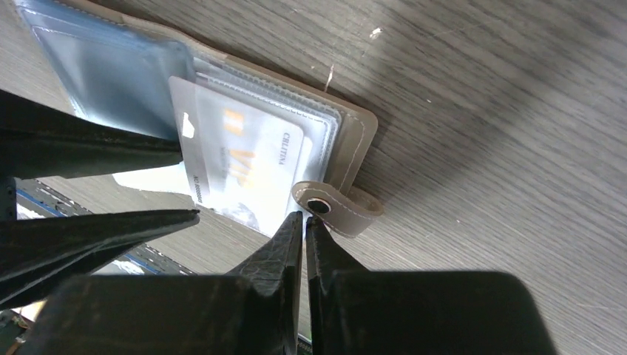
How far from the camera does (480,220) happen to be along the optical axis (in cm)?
12.3

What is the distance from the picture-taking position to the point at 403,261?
0.535 ft

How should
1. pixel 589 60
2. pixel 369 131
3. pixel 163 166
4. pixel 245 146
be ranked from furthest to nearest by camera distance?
1. pixel 163 166
2. pixel 245 146
3. pixel 369 131
4. pixel 589 60

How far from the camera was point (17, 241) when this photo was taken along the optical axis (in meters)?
0.096

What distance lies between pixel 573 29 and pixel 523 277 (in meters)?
0.105

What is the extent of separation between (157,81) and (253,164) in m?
0.049

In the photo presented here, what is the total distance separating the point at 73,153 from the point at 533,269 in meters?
0.190

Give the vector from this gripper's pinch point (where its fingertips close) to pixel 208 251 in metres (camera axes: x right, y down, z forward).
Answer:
(-0.079, 0.038, 0.109)

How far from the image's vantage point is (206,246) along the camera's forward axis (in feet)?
0.837

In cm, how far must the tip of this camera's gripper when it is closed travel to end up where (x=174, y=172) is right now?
7.2

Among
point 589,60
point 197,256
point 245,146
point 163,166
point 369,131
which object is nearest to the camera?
point 589,60

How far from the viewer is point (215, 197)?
16.2 centimetres

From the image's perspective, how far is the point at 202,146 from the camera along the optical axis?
0.138 meters

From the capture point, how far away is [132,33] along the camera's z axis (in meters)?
0.115

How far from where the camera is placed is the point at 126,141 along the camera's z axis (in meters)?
0.131

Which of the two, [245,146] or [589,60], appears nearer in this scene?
[589,60]

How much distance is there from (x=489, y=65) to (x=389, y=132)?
0.120 feet

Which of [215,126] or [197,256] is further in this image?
[197,256]

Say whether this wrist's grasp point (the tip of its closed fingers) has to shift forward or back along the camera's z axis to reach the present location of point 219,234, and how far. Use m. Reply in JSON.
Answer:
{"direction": "forward", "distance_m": 0.077}

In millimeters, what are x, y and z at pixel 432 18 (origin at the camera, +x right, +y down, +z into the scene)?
(32, -42, 83)

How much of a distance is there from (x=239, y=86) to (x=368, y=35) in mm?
48

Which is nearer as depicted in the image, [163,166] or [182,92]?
[182,92]

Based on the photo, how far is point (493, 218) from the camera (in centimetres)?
12.0

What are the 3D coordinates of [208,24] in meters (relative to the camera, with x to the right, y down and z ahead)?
(-0.035, -0.055, 0.110)

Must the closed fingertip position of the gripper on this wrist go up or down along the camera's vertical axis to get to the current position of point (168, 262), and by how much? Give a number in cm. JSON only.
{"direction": "down", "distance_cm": 6.4}

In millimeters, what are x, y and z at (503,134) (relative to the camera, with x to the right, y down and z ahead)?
(59, -14, 96)

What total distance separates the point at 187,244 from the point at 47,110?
0.572ft
